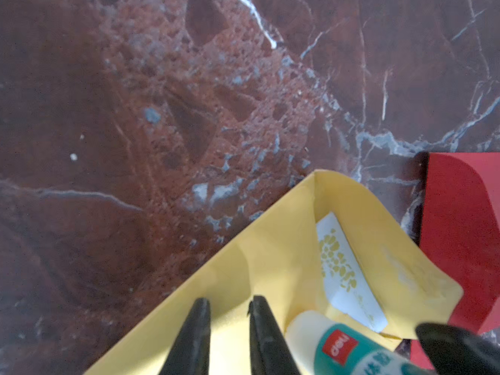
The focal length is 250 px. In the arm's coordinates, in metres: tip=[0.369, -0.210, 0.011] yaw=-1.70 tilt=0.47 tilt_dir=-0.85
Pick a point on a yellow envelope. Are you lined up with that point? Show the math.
Yellow envelope: at (280, 266)
Where the gripper would land: (225, 303)
Offset right in the picture ≈ 0.024 m
Offset up in the picture ≈ 0.010 m
Picture right, in the arm's axes = (cos(yaw), sin(yaw)) = (cos(-1.70), sin(-1.70)) = (-0.129, -0.992)
Picture up, in the arm's axes = (-sin(yaw), cos(yaw)) = (0.992, -0.129)
Move = offset right * picture right + offset up * picture up = 0.024 * (-0.129, -0.992) + 0.010 * (0.992, -0.129) = (0.007, -0.025) m
Target = tip + move = (0.369, -0.210) + (0.007, -0.025) = (0.376, -0.235) m
Distance to move = sqrt(0.007^2 + (-0.025)^2) = 0.026 m
Lined up (within 0.02 m)? 0.026 >= 0.02, so no
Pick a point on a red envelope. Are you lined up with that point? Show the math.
Red envelope: at (478, 231)
Where the gripper would land: (225, 303)
Offset right in the picture ≈ 0.122 m
Offset up in the picture ≈ 0.018 m
Picture right, in the arm's axes = (cos(yaw), sin(yaw)) = (cos(-1.70), sin(-1.70)) = (-0.129, -0.992)
Picture up, in the arm's axes = (-sin(yaw), cos(yaw)) = (0.992, -0.129)
Move = offset right * picture right + offset up * picture up = 0.122 * (-0.129, -0.992) + 0.018 * (0.992, -0.129) = (0.002, -0.123) m
Target = tip + move = (0.369, -0.210) + (0.002, -0.123) = (0.371, -0.333) m
Distance to move = sqrt(0.002^2 + (-0.123)^2) = 0.123 m
Lined up (within 0.02 m)? 0.123 >= 0.02, so no
